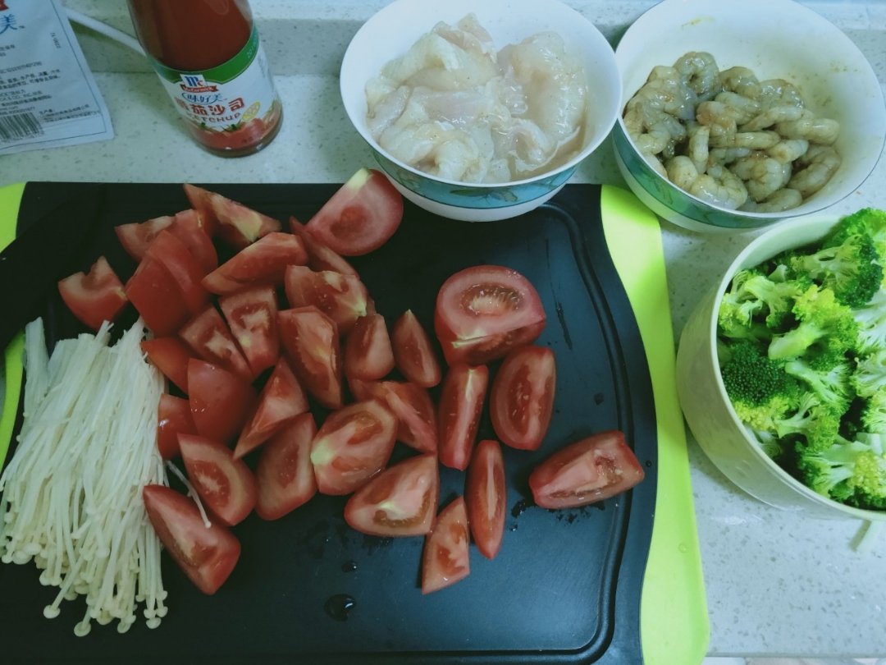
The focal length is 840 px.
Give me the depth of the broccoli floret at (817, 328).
About 42.2 cm

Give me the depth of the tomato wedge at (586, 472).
About 45.2 cm

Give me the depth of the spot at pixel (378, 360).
About 46.9 cm

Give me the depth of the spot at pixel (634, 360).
About 49.5 cm

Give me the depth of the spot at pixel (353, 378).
About 46.8 cm

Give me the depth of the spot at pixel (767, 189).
About 49.1 cm

